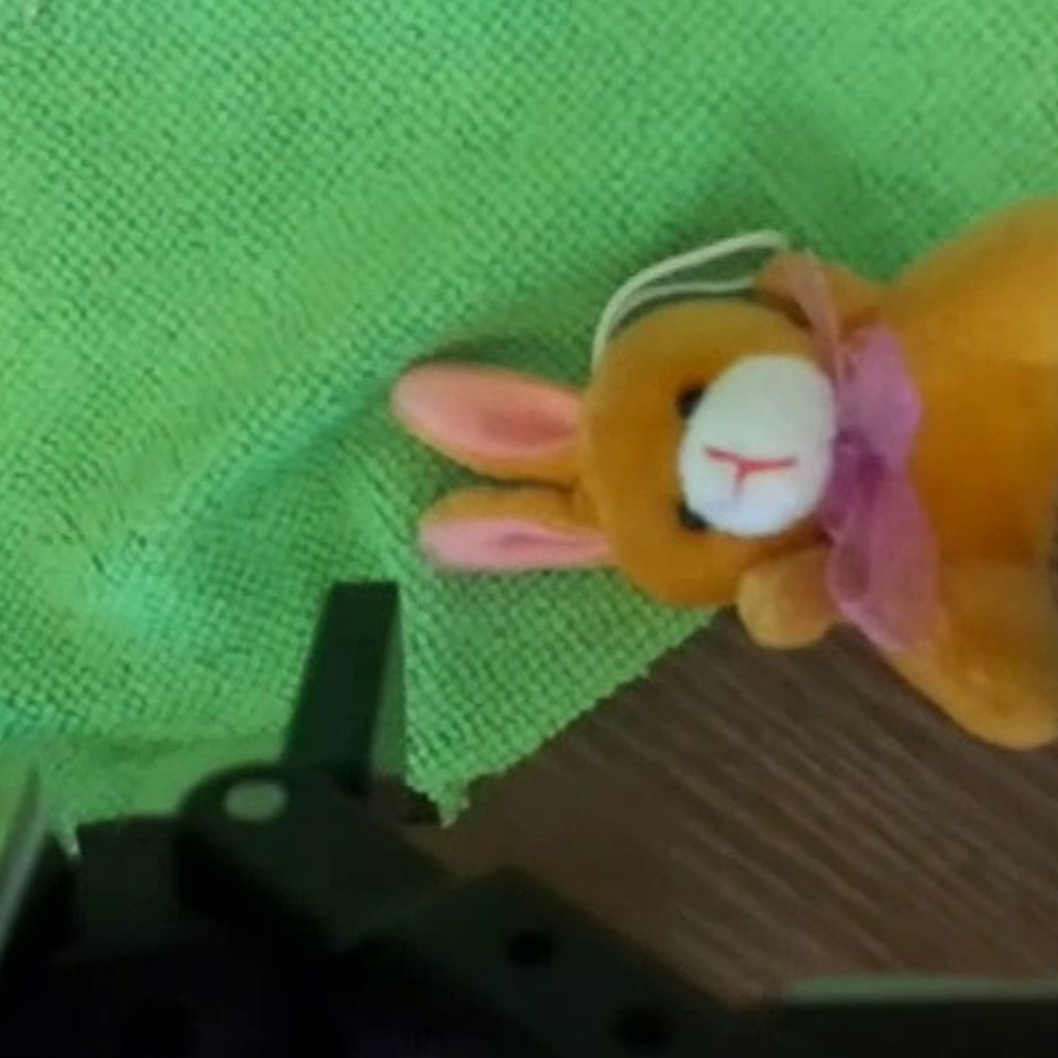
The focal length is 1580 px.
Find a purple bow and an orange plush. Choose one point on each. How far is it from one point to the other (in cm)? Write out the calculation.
Purple bow: pixel (875, 519), depth ≈ 17.4 cm
Orange plush: pixel (797, 460), depth ≈ 17.5 cm
Difference in the image plane ≈ 1.1 cm
Depth difference = 17.5 - 17.4 = 0.1 cm
Straight-line distance = √(difference in the image plane² + depth difference²) = √(1.1² + 0.1²) = 1.1 cm
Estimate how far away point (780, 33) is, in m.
0.196
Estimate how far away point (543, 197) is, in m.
0.202
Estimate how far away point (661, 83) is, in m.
0.197
